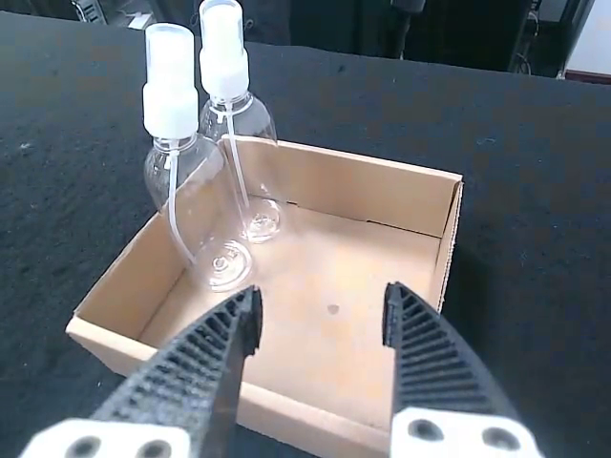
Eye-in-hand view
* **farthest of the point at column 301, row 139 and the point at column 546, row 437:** The point at column 301, row 139
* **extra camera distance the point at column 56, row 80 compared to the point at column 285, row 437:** 232 mm
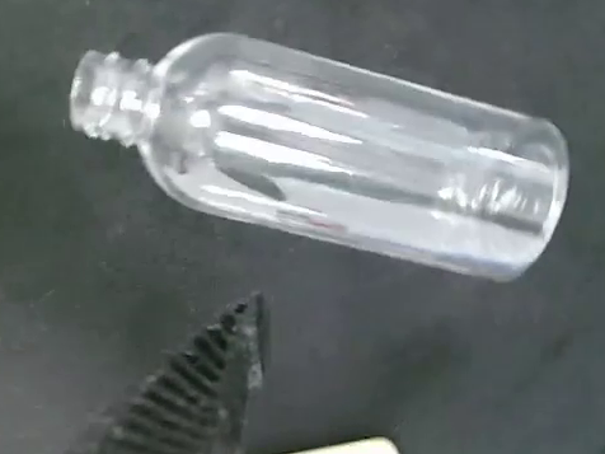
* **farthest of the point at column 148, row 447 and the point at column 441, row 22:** The point at column 441, row 22
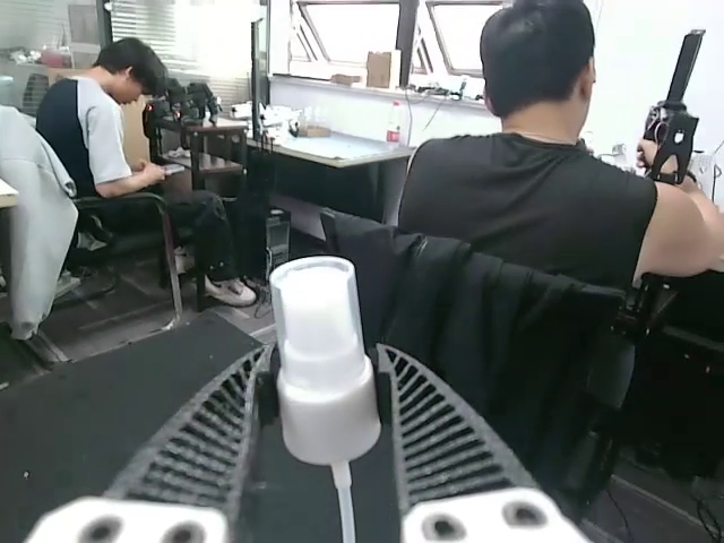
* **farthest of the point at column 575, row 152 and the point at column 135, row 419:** The point at column 575, row 152
